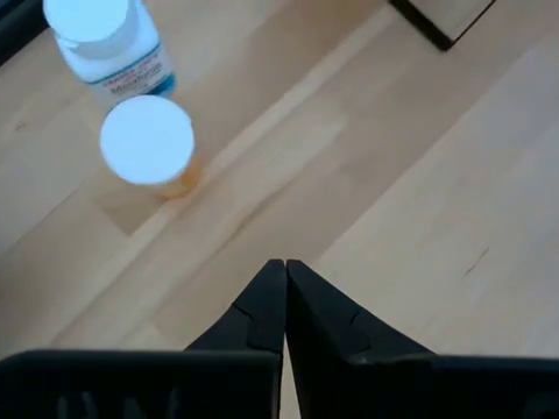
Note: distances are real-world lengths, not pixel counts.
I'd like to know the distance between point (268, 229) and point (517, 262).
16.5 centimetres
Need depth of point (517, 262) from the camera.
25.8 centimetres
Length of the straight line joining point (15, 91) and point (478, 156)?
31.2 centimetres
Is the gap between the camera and point (35, 125) smaller than 60 centimetres? True or false?
true
Tell me how far it is between point (35, 125) and point (545, 248).
34.7 centimetres
Distance of point (15, 91) from the lens?
23.6 centimetres
Estimate depth: point (545, 248).
26.1 centimetres
